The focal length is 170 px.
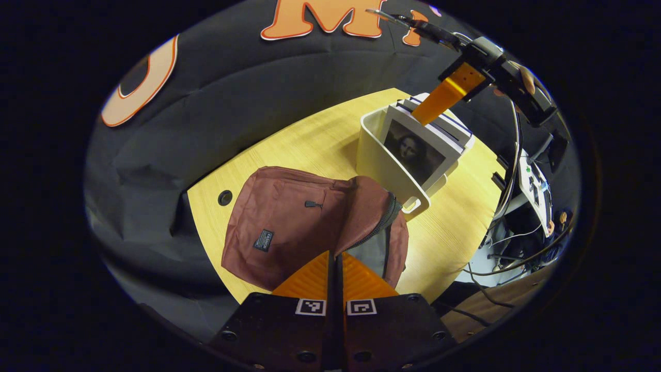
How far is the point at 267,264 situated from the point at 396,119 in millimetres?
401

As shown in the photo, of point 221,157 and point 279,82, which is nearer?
point 279,82

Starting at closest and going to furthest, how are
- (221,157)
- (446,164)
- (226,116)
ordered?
1. (446,164)
2. (226,116)
3. (221,157)

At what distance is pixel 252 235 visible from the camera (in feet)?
0.97

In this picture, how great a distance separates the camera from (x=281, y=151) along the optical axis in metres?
0.48

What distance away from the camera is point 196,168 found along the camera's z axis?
0.37 meters

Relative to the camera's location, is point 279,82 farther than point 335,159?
No

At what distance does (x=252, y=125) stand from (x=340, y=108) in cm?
33.4

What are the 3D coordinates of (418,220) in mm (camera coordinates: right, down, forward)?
(229, 92, 380)

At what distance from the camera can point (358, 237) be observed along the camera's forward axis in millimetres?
155

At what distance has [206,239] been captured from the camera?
1.122 feet

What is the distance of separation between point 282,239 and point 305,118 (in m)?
0.47

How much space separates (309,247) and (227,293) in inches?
13.88

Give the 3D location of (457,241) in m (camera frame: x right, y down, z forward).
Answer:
(0.355, 0.164, 0.338)

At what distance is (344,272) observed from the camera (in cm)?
11.0

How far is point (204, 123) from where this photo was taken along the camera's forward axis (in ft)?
0.91

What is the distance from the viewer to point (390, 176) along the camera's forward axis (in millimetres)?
335
